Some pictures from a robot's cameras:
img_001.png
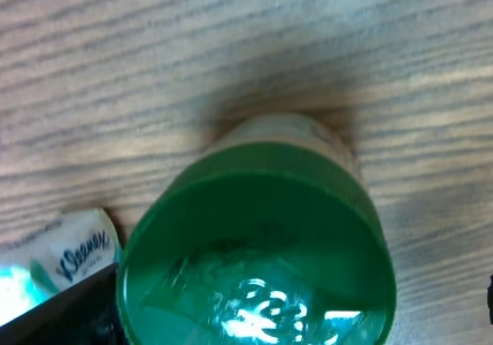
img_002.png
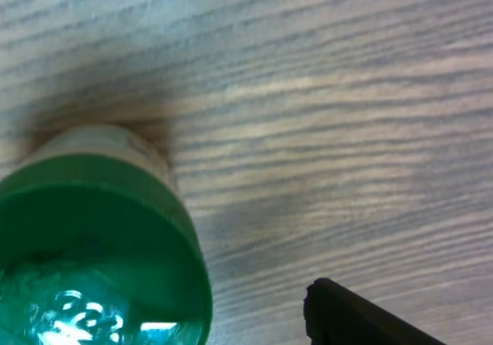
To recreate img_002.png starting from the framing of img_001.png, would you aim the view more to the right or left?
right

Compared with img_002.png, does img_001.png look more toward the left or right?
left

